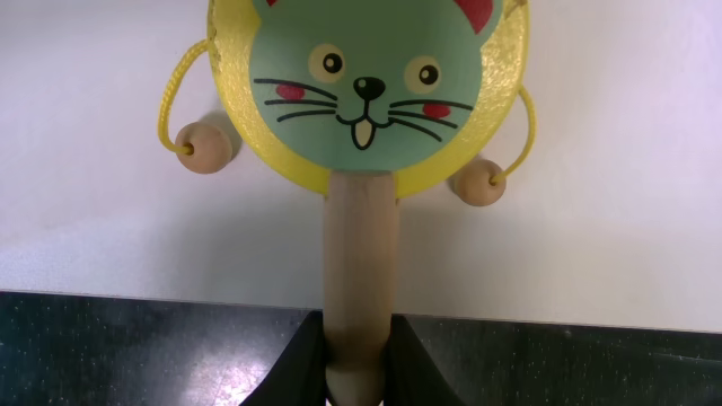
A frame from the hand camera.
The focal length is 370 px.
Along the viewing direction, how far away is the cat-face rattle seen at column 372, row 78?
0.072 m
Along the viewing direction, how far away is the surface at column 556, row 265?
0.195 m
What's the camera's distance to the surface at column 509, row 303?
0.191 m
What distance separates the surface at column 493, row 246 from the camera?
0.190 m
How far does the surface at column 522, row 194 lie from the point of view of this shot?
0.192 m
